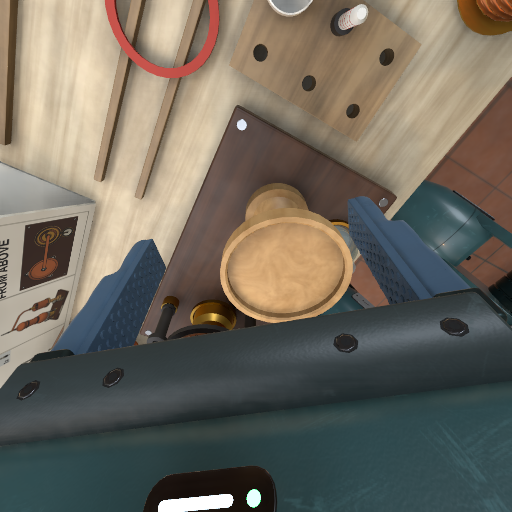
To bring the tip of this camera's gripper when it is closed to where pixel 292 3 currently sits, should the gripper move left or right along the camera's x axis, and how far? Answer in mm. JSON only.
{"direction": "right", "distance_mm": 30}

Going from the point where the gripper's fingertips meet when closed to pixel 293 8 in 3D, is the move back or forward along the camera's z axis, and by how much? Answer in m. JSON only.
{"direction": "forward", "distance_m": 0.065}

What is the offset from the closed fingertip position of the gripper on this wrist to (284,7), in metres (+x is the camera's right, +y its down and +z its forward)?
(0.024, -0.177, 0.066)

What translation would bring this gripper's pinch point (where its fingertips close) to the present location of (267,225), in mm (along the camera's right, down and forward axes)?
(11, -10, 47)

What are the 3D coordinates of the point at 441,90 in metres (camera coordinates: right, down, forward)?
(0.176, -0.157, 0.275)

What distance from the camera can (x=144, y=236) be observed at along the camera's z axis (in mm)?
360

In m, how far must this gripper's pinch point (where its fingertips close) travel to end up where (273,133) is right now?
0.164

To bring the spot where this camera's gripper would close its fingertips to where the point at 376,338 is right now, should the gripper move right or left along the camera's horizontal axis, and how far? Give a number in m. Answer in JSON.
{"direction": "right", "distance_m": 0.027}

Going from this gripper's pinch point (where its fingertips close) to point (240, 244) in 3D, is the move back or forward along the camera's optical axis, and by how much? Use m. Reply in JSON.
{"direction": "forward", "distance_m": 0.063}

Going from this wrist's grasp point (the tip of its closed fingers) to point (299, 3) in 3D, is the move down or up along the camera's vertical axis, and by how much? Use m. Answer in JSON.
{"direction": "up", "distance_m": 0.179}

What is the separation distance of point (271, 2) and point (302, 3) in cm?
2.6

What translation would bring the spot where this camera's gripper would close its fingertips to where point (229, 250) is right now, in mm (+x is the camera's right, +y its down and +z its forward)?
(-16, 7, 58)

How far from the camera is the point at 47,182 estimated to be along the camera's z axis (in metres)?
0.319

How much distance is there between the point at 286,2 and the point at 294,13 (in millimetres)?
19

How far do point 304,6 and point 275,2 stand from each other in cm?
2.2

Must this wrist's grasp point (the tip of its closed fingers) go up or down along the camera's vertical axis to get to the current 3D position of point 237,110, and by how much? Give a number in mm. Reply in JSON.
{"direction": "up", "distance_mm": 123}

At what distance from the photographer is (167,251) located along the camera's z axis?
372mm

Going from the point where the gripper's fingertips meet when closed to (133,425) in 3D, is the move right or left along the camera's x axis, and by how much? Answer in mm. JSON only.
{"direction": "left", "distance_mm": 20}

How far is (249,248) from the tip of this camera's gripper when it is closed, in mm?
66

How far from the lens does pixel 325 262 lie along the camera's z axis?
225 mm
